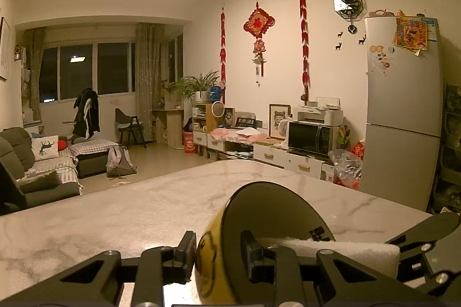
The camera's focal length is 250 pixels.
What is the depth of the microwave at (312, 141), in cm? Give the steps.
Actual size ≈ 25.3 cm
Endpoints: (311, 152), (314, 123)
Size in the image = sqrt((314 - 311)^2 + (152 - 123)^2) = 29 px
Depth = focal length * actual size / size in the image = 250 * 25.3 / 29 = 218.1 cm
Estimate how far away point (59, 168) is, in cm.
186.0
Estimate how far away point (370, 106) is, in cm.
139.6
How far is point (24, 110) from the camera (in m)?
2.847
